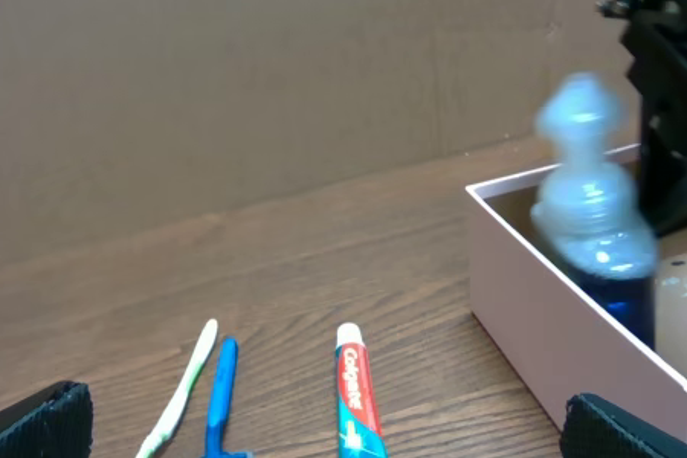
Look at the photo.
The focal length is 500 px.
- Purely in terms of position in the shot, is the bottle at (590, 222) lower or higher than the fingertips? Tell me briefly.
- The bottle at (590, 222) is higher in the shot.
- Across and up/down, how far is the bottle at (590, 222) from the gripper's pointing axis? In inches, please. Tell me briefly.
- The gripper should go 5.4 in right and 1.3 in down.
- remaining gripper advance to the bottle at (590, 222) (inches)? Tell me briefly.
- 6.4 in forward.
